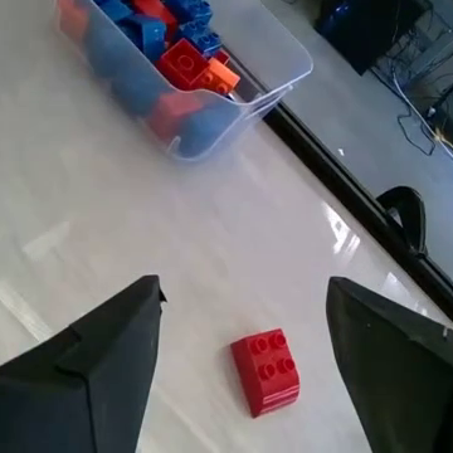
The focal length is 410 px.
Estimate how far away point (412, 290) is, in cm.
40.1
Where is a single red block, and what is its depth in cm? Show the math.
Pixel: (262, 370)
Edge pixels: (254, 335), (279, 407)
Span in pixels = √((279 − 254)² + (407 − 335)²) = 76 px
True span ≈ 4.8 cm
Depth = focal length × true span / span in pixels = 410 × 4.8 / 76 = 25.9 cm
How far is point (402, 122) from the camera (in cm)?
258.3
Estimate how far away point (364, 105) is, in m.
2.460
